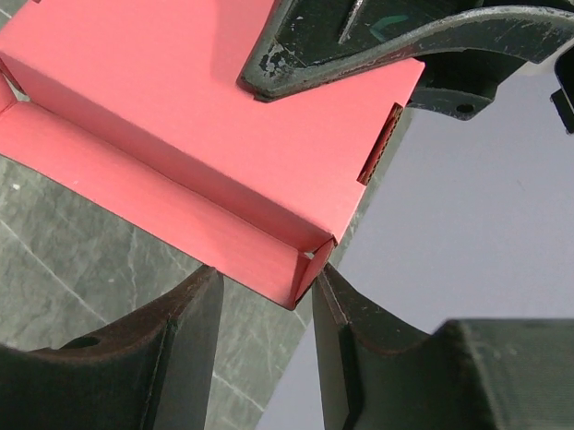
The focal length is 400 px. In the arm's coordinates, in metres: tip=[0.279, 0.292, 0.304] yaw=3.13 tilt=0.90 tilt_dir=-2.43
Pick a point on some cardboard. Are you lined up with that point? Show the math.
Cardboard: at (228, 171)
Where the gripper would land if lowered vertically: (267, 269)
Gap right in the picture ≈ -0.015 m
Gap up in the picture ≈ 0.040 m
Picture right, in the arm's axes = (cos(yaw), sin(yaw)) = (cos(3.13), sin(3.13)) = (-1.000, 0.012)
Picture up, in the arm's axes = (-sin(yaw), cos(yaw)) = (-0.012, -1.000)
Move = gap right · picture right + gap up · picture up = -0.015 · (-1.000, 0.012) + 0.040 · (-0.012, -1.000) = (0.015, -0.040) m
Target = tip + move = (0.279, 0.292) + (0.015, -0.040) = (0.294, 0.252) m
Distance to move = √(0.015² + (-0.040)²) = 0.043 m
Lined up (within 0.02 m)? 0.043 ≥ 0.02, so no
